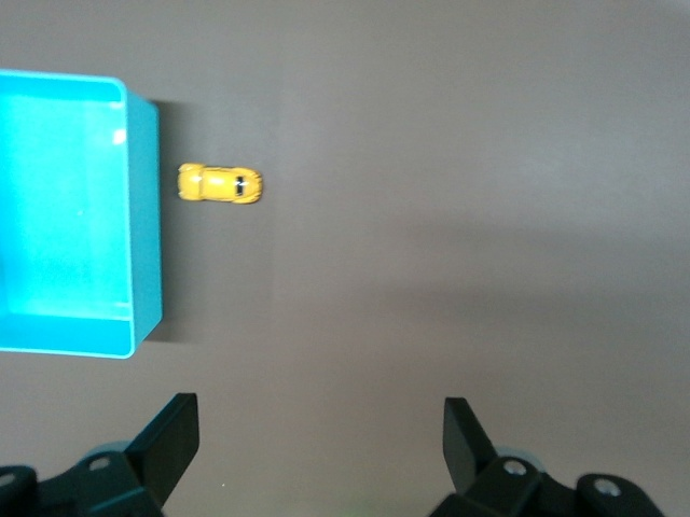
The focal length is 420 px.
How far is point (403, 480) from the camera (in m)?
0.650
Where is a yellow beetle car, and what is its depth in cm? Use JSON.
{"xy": [202, 182], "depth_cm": 53.9}
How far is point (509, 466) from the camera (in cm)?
10.5
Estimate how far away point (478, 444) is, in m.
0.117
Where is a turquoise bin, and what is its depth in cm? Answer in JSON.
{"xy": [80, 220], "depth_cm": 57.1}
